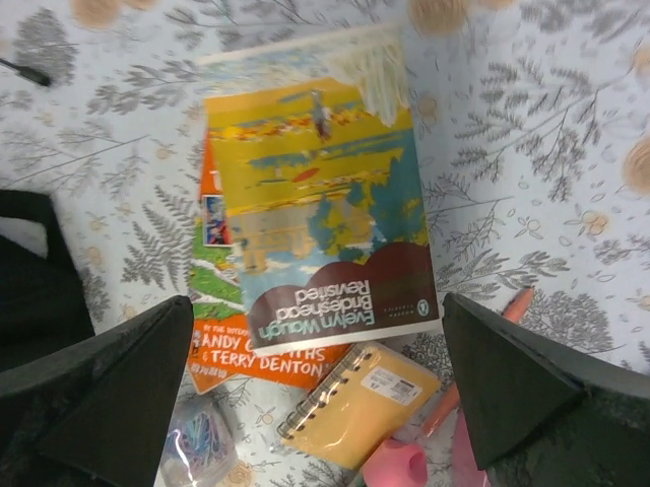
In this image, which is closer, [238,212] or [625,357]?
[238,212]

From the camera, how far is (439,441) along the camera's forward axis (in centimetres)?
34.8

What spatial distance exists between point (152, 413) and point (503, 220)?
10.78 inches

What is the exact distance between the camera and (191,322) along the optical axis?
5.78 inches

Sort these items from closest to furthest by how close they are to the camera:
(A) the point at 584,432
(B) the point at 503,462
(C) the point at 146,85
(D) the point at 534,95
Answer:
(A) the point at 584,432, (B) the point at 503,462, (D) the point at 534,95, (C) the point at 146,85

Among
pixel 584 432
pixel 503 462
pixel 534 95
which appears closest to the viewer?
pixel 584 432

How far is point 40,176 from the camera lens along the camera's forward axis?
37.1cm

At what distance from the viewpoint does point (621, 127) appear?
295 millimetres

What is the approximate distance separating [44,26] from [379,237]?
0.320 metres

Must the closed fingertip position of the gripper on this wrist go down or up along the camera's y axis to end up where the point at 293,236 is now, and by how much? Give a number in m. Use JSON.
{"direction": "up", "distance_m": 0.024}

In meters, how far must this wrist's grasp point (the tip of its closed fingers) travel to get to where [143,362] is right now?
0.061

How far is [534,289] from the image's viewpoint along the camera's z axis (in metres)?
0.319

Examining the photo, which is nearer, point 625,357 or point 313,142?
point 313,142

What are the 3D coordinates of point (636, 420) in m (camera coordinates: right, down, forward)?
(0.041, 0.023, 0.058)

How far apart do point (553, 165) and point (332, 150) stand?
0.156m

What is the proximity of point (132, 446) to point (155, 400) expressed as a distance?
0.015 m

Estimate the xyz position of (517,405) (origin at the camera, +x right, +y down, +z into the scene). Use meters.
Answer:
(0.041, 0.034, 0.093)

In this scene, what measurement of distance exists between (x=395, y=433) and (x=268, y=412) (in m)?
0.106

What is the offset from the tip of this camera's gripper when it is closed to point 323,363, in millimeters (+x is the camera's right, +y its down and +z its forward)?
(2, 70, 177)

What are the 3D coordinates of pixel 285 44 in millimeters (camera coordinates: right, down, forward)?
(-24, -122, 269)

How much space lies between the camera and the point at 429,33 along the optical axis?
1.003 ft

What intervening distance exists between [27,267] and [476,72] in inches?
14.50

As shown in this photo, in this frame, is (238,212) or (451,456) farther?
(451,456)

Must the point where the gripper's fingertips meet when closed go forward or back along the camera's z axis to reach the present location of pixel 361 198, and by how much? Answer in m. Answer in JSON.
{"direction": "forward", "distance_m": 0.133}

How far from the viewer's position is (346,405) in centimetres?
31.9

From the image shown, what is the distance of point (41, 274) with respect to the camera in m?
0.344

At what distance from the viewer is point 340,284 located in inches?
11.40
